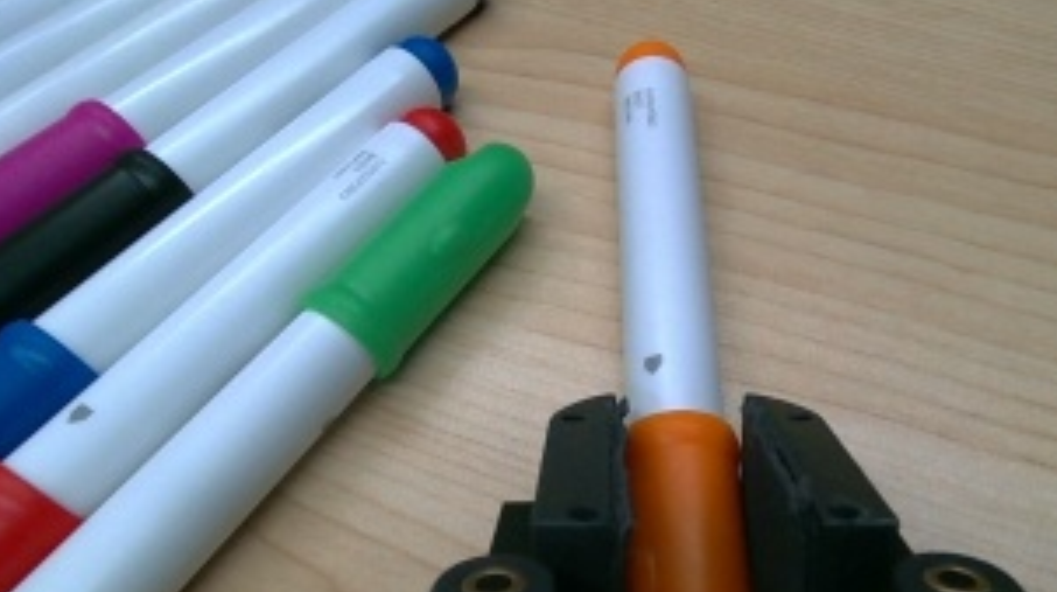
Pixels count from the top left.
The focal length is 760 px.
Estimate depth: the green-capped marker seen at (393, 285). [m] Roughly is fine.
0.12 meters

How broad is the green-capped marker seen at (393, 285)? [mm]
16 millimeters

